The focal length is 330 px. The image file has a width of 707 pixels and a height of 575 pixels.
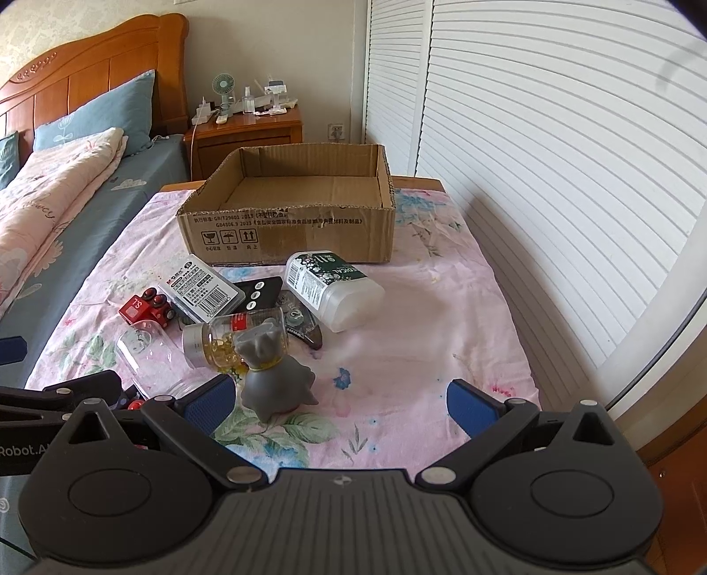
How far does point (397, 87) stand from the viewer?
0.95 meters

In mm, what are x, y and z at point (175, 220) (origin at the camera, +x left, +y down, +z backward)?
(270, -136, -476)

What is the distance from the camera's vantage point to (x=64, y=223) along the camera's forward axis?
2.145ft

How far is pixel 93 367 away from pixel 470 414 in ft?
1.18

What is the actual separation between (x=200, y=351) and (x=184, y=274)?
109mm

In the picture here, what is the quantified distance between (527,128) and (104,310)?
66.5 centimetres

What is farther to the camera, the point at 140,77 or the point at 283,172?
the point at 140,77

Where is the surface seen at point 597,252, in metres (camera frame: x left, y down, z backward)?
(-0.333, -0.067, -0.331)

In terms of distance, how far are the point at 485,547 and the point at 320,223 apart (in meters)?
0.34

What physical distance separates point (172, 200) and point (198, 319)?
13.87 inches

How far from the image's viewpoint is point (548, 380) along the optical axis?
1.493 feet

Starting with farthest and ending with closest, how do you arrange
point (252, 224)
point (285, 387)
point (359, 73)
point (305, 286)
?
point (359, 73)
point (252, 224)
point (305, 286)
point (285, 387)

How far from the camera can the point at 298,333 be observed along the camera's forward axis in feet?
1.01

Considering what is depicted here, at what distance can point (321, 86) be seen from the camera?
1.35 metres

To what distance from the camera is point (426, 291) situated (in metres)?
0.36

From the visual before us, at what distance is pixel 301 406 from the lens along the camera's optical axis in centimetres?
26.2

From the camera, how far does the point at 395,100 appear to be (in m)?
1.00

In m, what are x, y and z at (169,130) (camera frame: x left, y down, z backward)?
(0.747, -0.748, -1.139)

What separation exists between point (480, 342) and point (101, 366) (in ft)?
1.30

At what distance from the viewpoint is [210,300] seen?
12.22 inches

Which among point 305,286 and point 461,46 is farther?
point 461,46

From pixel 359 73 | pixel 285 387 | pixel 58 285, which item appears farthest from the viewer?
pixel 359 73

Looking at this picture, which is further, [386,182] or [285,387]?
[386,182]
